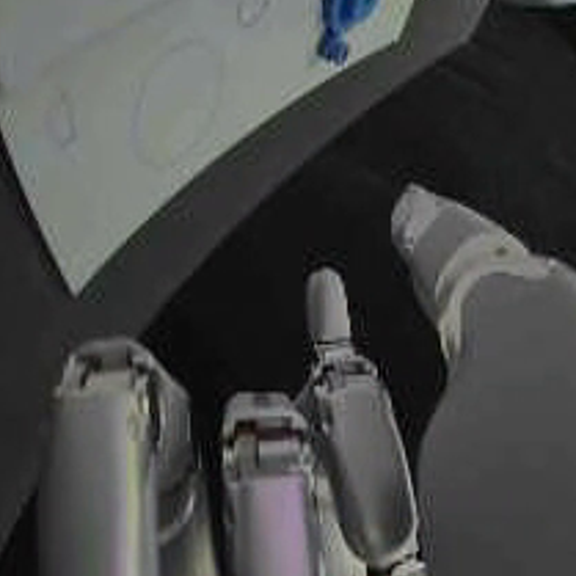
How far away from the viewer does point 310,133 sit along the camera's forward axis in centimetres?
40.2

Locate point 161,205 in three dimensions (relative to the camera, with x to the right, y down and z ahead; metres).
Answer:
(-0.085, -0.044, 0.248)

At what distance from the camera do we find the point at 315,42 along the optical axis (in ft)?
0.94

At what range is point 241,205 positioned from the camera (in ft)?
1.20

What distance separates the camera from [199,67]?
0.683ft

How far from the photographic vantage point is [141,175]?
220 millimetres

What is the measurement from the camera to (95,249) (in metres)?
0.22

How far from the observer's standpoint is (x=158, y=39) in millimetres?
172

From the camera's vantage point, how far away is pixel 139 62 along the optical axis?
17.1cm

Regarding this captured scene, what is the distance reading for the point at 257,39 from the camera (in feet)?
0.76
